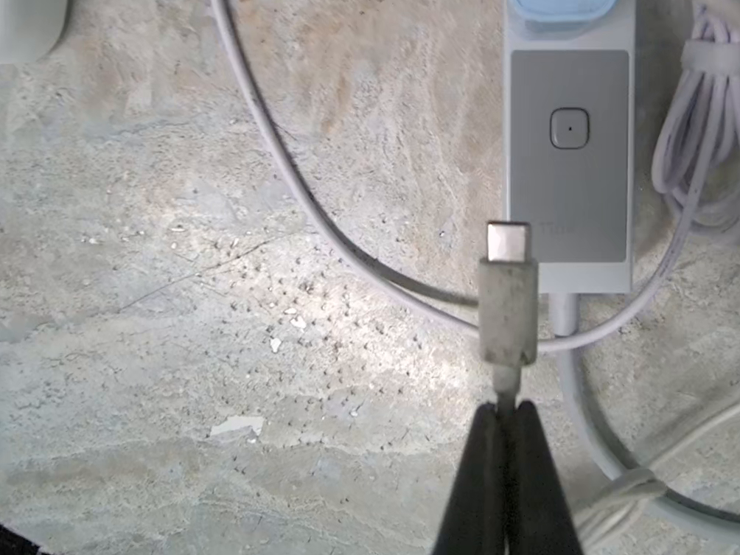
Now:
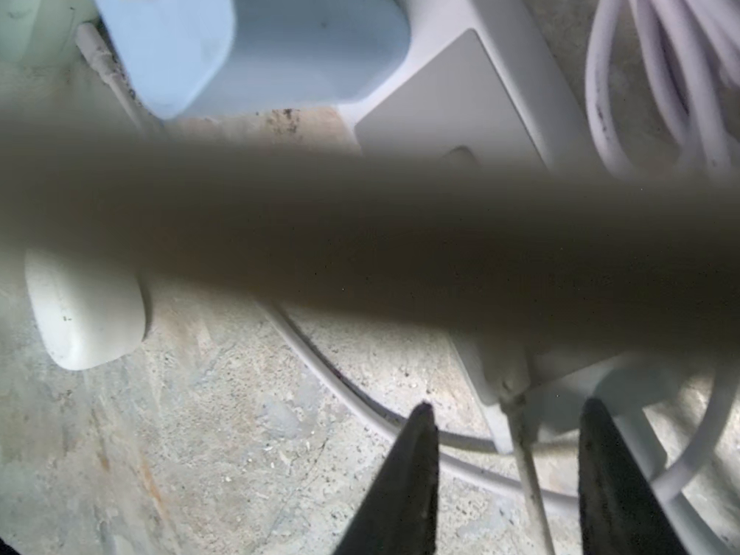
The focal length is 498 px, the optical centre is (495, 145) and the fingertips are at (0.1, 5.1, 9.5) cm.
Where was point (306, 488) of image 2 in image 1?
[210, 276]
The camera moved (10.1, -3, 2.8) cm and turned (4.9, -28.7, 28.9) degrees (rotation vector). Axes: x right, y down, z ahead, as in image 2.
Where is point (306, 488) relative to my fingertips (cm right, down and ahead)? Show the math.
In image 1: (210, 276)
Lens distortion: small
Corrected for the turn = (210, 276) rotated by (-4.9, 28.7, -28.9) degrees = (570, 360)
Disparity in x = 570 - 306 = 264 px
Pixels from centre = 570 - 495 = 75 px
Depth = (focal length * move right - pixels from centre * move ahead) / disparity = (498 * 10.1 - 75 * 2.8) / 264 = (5029.8 - 210) / 264 = 4819.8 / 264 = 18.3 cm
Right of the camera ≈ -7.0 cm
Down from the camera ≈ 11.8 cm
From the fingertips = (right, down, depth) - fingertips = (-7.0, 11.8, 18.3) - (0.1, 5.1, 9.5) = (-7.1, 6.7, 8.8) cm
Would closing now pinch that exact spot? no
